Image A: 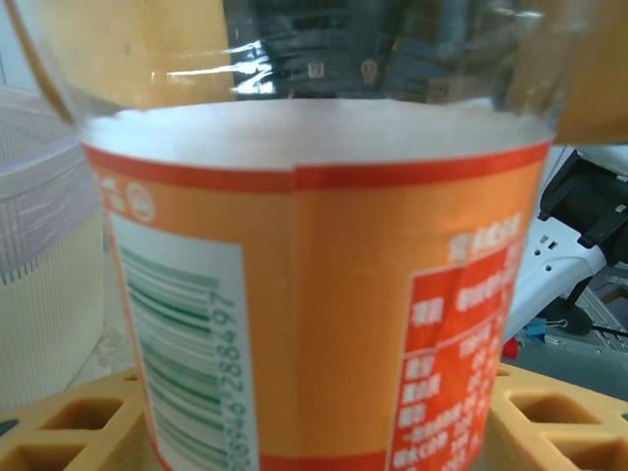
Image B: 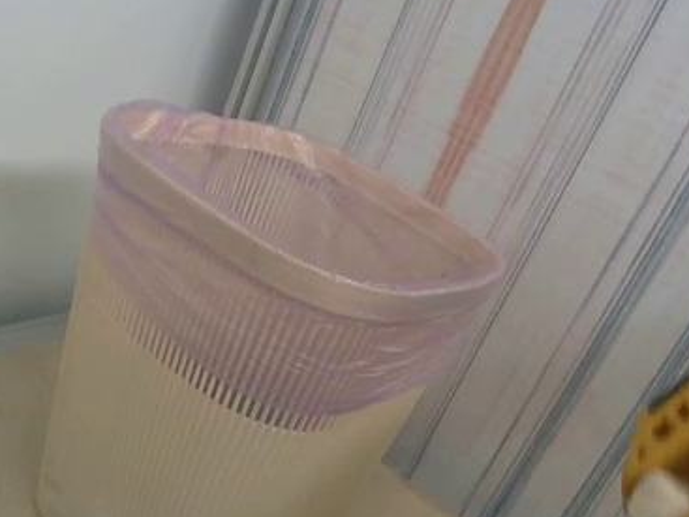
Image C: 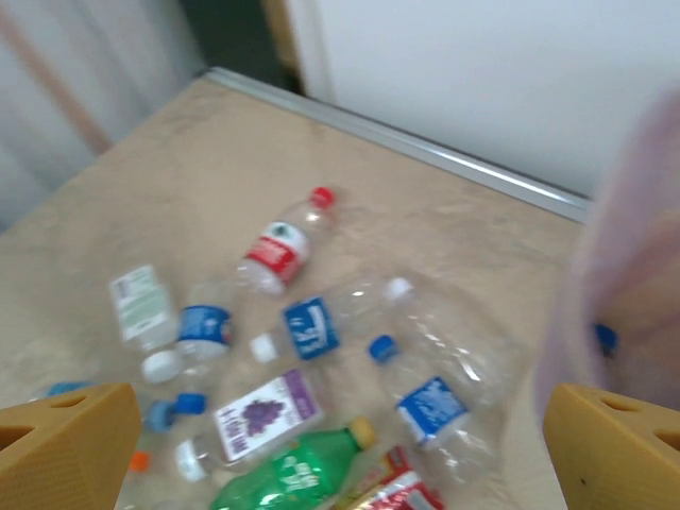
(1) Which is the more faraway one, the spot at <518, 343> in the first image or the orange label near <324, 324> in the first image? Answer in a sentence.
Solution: Of the spot at <518, 343> in the first image and the orange label near <324, 324> in the first image, the camera is farther from the spot at <518, 343> in the first image.
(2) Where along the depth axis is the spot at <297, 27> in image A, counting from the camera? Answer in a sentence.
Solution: The estimated depth of the spot at <297, 27> in image A from the camera is 1.9 inches.
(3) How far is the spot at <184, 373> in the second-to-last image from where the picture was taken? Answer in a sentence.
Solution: Relative to the camera, the spot at <184, 373> in the second-to-last image sits at a depth of 16.6 inches.
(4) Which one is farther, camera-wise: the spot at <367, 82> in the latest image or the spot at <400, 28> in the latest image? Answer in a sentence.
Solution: Given the spot at <367, 82> in the latest image and the spot at <400, 28> in the latest image, the farther one from the lens is the spot at <367, 82> in the latest image.
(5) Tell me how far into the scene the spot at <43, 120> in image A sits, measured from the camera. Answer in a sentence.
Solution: The spot at <43, 120> in image A sits 17.7 inches from the camera.
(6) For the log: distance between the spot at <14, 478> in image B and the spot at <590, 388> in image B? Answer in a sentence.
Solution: The 3D distance between the spot at <14, 478> in image B and the spot at <590, 388> in image B comes to 21.3 inches.
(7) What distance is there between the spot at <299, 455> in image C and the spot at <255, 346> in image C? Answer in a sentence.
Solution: The distance of the spot at <299, 455> in image C from the spot at <255, 346> in image C is about 4.9 inches.
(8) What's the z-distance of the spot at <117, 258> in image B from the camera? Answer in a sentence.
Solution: By my estimate, the spot at <117, 258> in image B is 17.3 inches from the camera.
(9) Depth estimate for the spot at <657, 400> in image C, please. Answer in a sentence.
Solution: The spot at <657, 400> in image C sits 15.8 inches from the camera.
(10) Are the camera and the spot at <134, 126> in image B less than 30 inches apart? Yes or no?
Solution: yes
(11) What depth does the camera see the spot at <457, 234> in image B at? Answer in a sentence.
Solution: From where the picture was taken, the spot at <457, 234> in image B is about 22.3 inches away.
